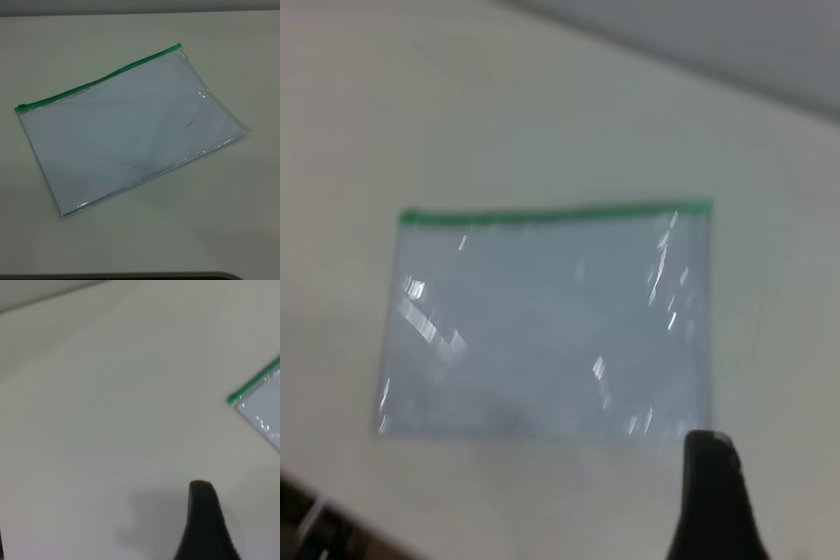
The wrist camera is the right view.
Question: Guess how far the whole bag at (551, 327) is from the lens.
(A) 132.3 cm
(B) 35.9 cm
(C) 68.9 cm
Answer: (C)

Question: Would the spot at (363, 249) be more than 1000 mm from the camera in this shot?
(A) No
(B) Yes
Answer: (A)

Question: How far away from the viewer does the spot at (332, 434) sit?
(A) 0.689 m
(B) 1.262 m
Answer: (A)

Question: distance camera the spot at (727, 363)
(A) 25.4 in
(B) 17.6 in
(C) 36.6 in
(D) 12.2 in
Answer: (A)

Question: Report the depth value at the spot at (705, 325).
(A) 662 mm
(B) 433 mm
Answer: (A)

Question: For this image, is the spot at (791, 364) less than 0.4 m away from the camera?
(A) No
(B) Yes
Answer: (A)

